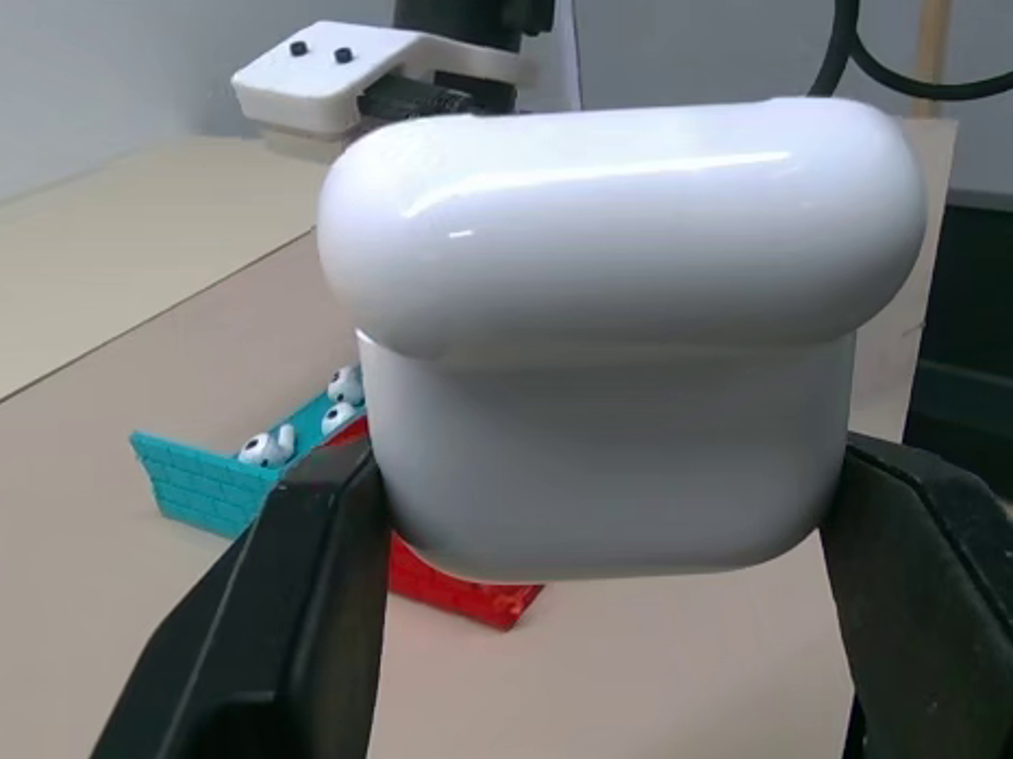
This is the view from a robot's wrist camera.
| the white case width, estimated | 46 mm. |
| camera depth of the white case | 70 mm. |
